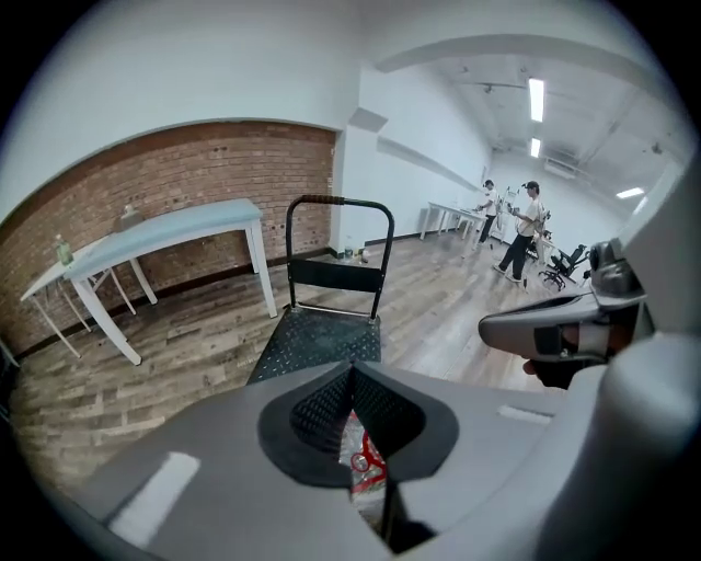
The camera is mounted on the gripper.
Is pixel column 306, row 213 less than 400 centimeters away from where the picture was taken? (yes/no) yes
Depth reading at pixel column 251, row 168? Use a full sentence. The camera is separated from pixel column 251, row 168 by 112 centimeters.
Given pixel column 227, row 293 and pixel column 379, row 184, return the one closer to the camera. Use a full sentence. Comparing pixel column 227, row 293 and pixel column 379, row 184, the smaller distance from the camera belongs to pixel column 227, row 293.
Is distance camera to pixel column 414, row 191 smaller than 100 centimeters? (yes/no) no
Tell me how far into the scene pixel column 431, row 235 sits, measured from the camera. Use a full sentence. From the lens, pixel column 431, row 235 is about 342 centimeters away.
Estimate the camera's range to pixel column 352, row 175. Tell me briefly. The depth of pixel column 352, row 175 is 154 centimeters.
Next, the distance between pixel column 251, row 168 and pixel column 227, row 293. Use a full sentence. From pixel column 251, row 168 to pixel column 227, row 293 it is 111 centimeters.
